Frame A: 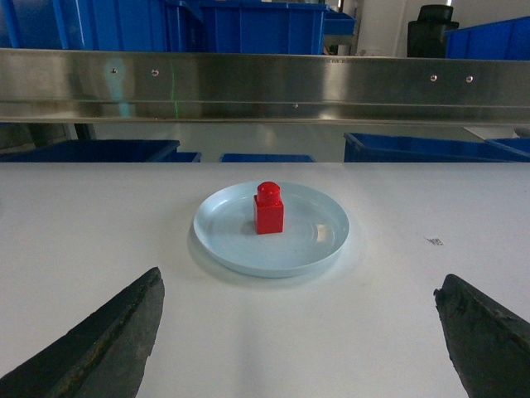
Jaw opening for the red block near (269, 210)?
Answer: The red block near (269, 210): about 0.032 metres.
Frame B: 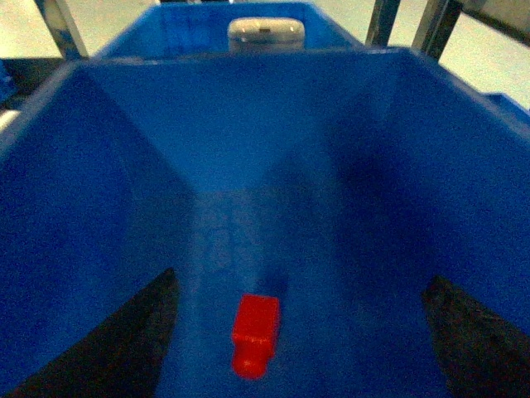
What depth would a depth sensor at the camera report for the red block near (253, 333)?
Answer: Estimated at 0.230 metres.
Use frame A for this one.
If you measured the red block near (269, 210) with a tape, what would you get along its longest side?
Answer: Around 0.062 metres, longest side.
